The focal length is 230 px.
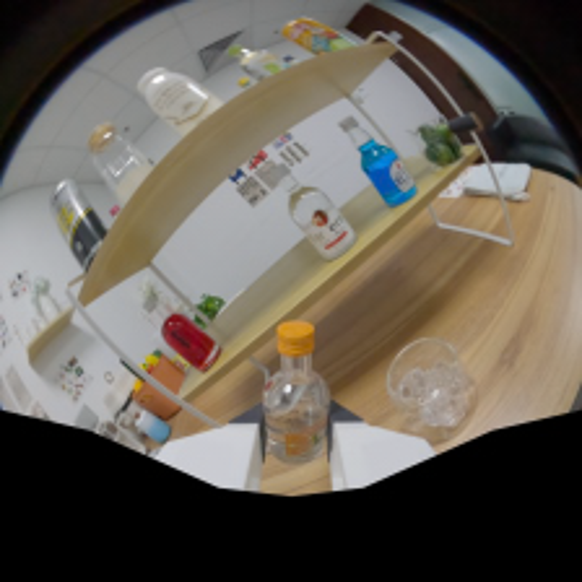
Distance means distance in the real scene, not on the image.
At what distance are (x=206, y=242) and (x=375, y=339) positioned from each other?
1900 millimetres

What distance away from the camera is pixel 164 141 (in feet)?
5.014

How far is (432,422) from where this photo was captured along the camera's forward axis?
0.431 feet

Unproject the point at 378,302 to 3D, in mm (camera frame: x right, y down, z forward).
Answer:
(151, 18, 374)

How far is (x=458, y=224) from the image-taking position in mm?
340

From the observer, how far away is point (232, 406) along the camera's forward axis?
44.3cm

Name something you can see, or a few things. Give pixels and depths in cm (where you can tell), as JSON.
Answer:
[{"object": "orange cap", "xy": [294, 339], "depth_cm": 9.0}, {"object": "two-tier wooden shelf", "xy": [248, 144], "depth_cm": 24.7}, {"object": "wooden table", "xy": [520, 313]}]

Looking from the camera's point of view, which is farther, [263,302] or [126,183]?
[263,302]

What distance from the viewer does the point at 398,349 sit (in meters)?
0.271

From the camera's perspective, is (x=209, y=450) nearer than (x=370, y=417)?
Yes

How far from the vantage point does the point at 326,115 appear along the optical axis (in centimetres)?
161.2

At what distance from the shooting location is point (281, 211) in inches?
74.87

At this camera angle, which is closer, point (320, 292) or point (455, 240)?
point (320, 292)

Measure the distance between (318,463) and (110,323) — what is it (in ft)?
4.103

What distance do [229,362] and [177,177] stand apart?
0.611 ft

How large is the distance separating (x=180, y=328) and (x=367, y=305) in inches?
12.15

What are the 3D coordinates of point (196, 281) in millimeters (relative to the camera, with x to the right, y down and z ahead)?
(-899, -101, 2022)

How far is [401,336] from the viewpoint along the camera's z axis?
0.930ft
